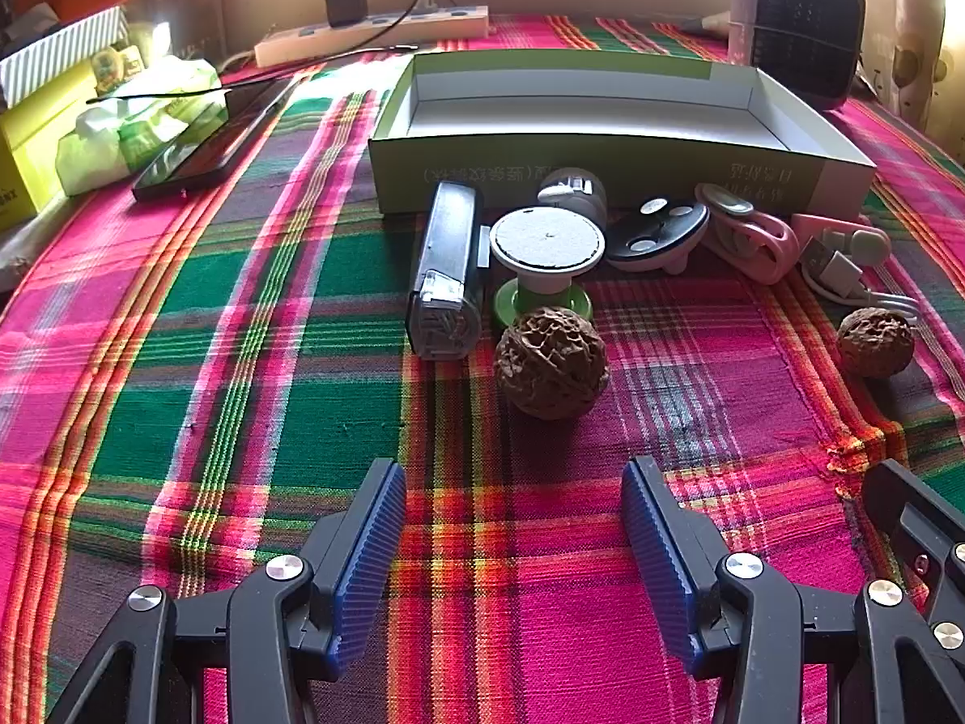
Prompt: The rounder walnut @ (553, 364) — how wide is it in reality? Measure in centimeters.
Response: My estimate is 3.0 cm.

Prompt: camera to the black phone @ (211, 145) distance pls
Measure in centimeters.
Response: It's 27.8 cm away.

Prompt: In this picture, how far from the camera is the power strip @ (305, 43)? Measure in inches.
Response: Looks like 16.7 in.

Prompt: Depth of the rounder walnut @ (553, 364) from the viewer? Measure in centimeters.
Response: Around 12.3 cm.

